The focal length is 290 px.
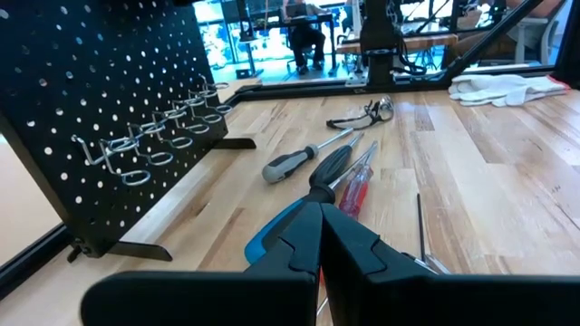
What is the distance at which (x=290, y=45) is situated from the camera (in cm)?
369.9

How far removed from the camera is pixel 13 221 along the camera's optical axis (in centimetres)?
41.4

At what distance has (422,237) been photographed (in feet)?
0.975

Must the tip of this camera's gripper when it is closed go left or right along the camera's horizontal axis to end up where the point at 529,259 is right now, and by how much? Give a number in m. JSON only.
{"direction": "right", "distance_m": 0.200}

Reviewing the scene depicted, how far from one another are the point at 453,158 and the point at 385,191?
0.407 ft

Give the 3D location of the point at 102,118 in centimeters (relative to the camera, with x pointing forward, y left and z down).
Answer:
(29.8, 19.4, -4.9)

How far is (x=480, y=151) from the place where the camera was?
1.366 ft

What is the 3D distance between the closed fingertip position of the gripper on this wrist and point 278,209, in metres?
0.272

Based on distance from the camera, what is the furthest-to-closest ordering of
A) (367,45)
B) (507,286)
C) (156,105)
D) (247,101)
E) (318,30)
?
(318,30)
(247,101)
(367,45)
(156,105)
(507,286)

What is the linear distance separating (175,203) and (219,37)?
12.074ft

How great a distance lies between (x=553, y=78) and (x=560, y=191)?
0.515 meters

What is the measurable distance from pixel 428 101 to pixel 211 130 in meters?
0.430

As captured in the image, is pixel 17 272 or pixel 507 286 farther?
pixel 17 272

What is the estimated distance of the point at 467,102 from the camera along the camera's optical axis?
576 mm

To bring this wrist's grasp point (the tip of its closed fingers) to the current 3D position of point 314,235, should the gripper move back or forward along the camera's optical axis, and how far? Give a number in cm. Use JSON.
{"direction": "back", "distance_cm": 3.2}

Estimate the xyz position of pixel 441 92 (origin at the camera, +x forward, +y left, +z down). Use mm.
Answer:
(636, -326, -160)

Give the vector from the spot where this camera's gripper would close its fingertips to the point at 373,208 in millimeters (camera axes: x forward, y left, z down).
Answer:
(240, -87, 32)

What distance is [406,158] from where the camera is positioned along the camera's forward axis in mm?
429

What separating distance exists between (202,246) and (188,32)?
0.309 meters

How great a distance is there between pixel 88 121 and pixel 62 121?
2.4cm

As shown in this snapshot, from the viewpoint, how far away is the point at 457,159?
40.6cm

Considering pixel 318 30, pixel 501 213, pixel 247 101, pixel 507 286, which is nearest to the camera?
pixel 507 286

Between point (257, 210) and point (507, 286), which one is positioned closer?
point (507, 286)

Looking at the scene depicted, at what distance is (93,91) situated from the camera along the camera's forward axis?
0.288 meters

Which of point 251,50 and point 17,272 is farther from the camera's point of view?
point 251,50

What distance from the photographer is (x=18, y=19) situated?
0.229m

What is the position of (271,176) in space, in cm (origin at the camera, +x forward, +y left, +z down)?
(40.9, 2.9, 1.4)
